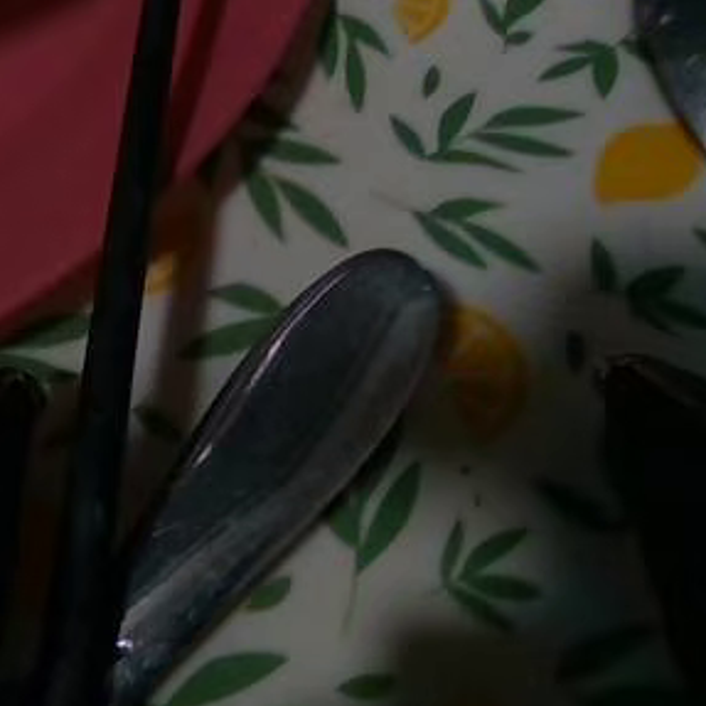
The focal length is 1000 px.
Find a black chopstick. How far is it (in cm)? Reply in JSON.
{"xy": [84, 598], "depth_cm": 9.0}
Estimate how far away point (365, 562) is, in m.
0.114
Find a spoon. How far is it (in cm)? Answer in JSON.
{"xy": [318, 394], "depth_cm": 11.6}
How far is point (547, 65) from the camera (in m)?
0.154
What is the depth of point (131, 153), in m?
0.127
